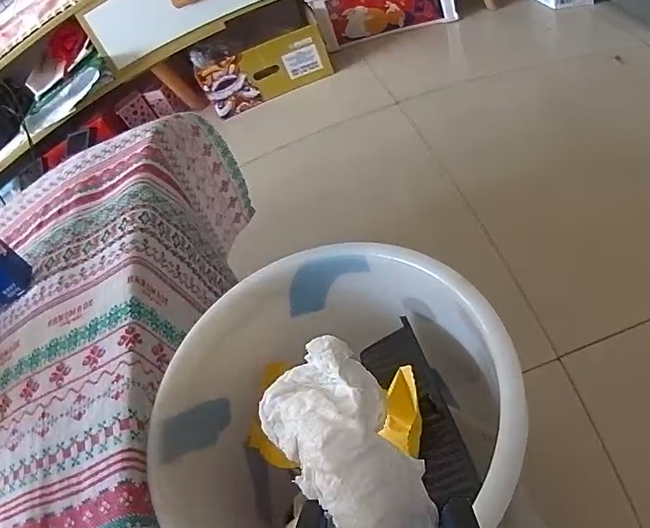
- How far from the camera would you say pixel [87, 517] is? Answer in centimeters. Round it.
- Looks like 21 centimeters.
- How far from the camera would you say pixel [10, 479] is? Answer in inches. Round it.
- I'd estimate 9 inches.
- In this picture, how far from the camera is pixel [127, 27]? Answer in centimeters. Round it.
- Looks like 93 centimeters.
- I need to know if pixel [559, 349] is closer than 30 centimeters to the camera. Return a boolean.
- false
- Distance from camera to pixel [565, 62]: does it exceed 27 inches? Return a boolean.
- true
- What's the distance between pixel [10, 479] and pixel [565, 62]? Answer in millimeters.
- Close to 1063 millimeters.
